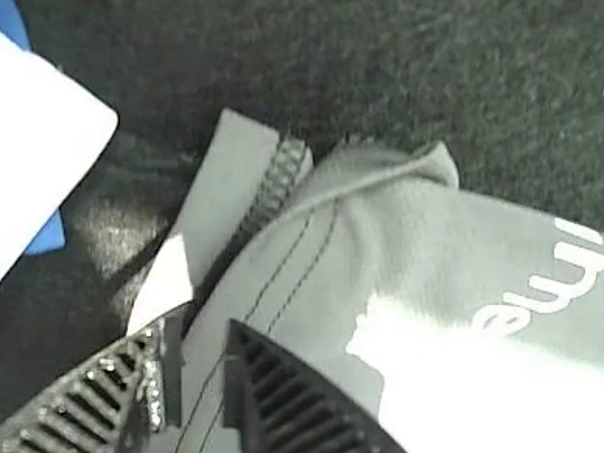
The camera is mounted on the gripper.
Q: I need to know which of the surface at (66, 24) and the surface at (568, 344) is farther from the camera.
A: surface at (568, 344)
Q: Give me the range from the camera to the surface at (53, 365). Use cm. Roughly is fine. Number only.
A: 16
Q: From the viewpoint of this shot, is the surface at (137, 249) under 9 cm away?
A: no
Q: Depth to the surface at (304, 279), please. Use cm. Roughly is fine. Number only.
A: 14
Q: The surface at (28, 369): more than 32 cm from the lens or not?
A: no
Q: What distance is the surface at (315, 436) from the camera at? Use cm. Roughly is fine. Number only.
A: 10
Q: how far between the surface at (66, 24) and the surface at (304, 279)
Use cm. Roughly is fine. Number only.
A: 6
